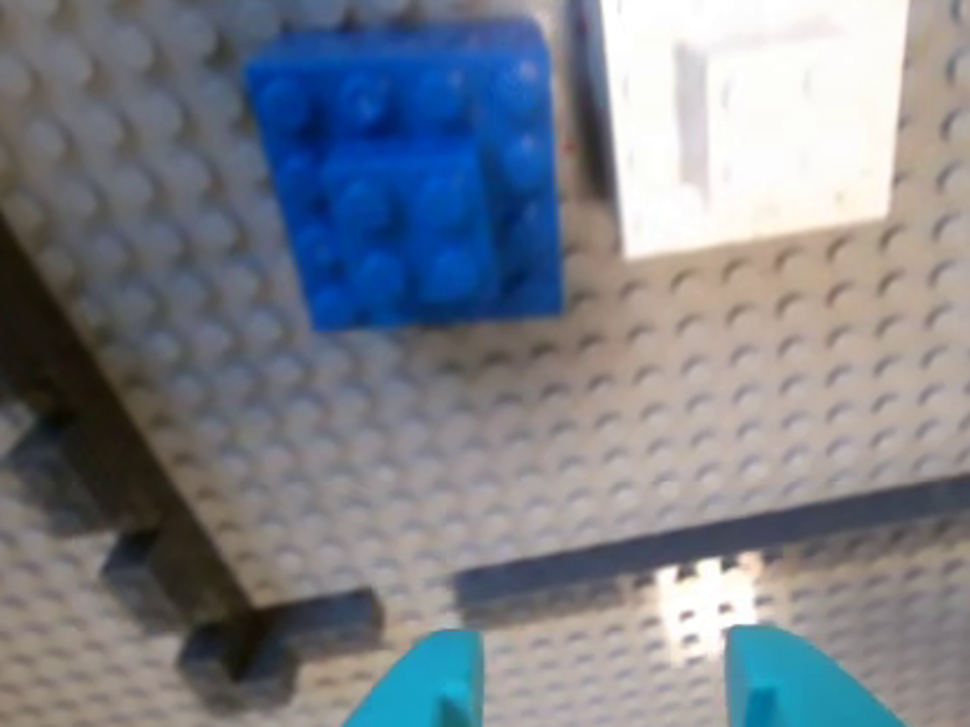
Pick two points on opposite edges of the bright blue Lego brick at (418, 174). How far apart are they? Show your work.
Physical span ≈ 2.8 cm
Edge pixels: (277, 185), (552, 165)
Span in pixels = √((552 - 277)² + (185 - 165)²) = 276 px
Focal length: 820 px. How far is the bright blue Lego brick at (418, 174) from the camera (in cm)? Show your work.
Distance = focal length × physical span / span in pixels = 820 × 2.8 / 276 = 8.3 cm
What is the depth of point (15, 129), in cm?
10.0
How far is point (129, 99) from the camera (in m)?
0.098
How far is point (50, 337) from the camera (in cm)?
11.1
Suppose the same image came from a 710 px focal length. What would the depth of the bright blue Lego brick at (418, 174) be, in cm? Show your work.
Distance = focal length × physical span / span in pixels = 710 × 2.8 / 276 = 7.2 cm
